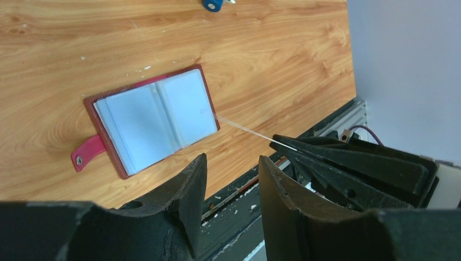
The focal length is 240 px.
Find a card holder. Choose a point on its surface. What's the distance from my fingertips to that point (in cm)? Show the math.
Where the fingertips would meet: at (232, 160), depth: about 14.9 cm
Card holder: at (153, 116), depth: about 29.8 cm
Ahead = object depth - fingertip depth = 29.8 - 14.9 = 14.9 cm
Right of the fingertips: about -10.2 cm
Down from the fingertips: about -3.8 cm
Straight-line distance = sqrt(ahead^2 + right^2 + down^2) = sqrt(14.9^2 + (-10.2)^2 + (-3.8)^2) = 18.5 cm
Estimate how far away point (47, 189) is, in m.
0.239
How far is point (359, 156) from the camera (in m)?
0.200
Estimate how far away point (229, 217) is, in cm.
40.5
